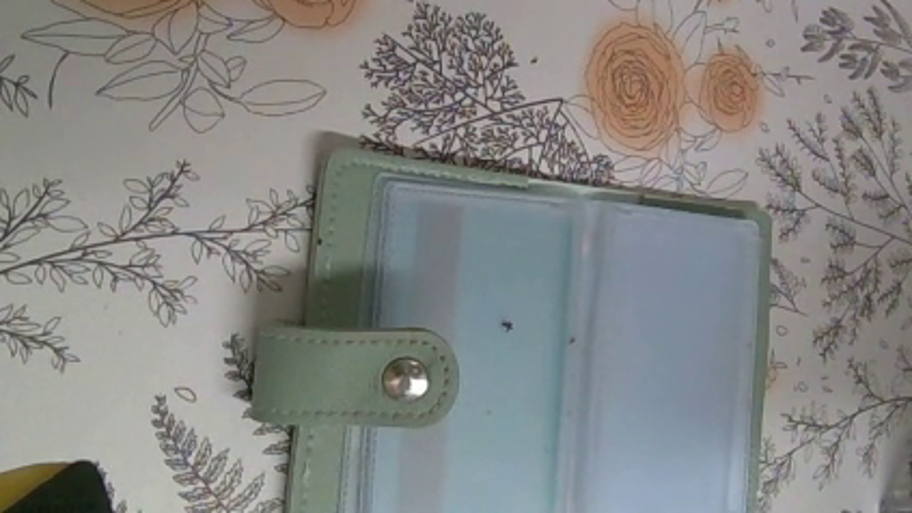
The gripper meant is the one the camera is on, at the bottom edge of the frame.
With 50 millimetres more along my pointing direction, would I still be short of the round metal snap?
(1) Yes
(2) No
(1)

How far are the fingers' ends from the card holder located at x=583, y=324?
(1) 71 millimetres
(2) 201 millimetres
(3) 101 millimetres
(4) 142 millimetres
(4)

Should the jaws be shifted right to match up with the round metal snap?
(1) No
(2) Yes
(1)

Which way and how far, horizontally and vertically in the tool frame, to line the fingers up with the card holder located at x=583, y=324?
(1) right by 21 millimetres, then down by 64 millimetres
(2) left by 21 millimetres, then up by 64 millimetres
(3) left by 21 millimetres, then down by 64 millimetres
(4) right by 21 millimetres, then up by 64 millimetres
(1)

